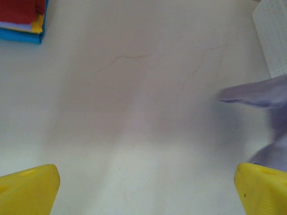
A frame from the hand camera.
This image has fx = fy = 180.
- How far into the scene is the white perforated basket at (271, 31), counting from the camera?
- 48.7 centimetres.
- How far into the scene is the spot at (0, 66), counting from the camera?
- 28.8 centimetres.
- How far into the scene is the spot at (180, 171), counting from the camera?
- 34.2 centimetres.
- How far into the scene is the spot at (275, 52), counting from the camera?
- 47.8 centimetres.
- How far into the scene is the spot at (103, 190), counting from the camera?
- 28.8 centimetres.
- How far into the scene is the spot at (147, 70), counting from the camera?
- 38.0 centimetres.
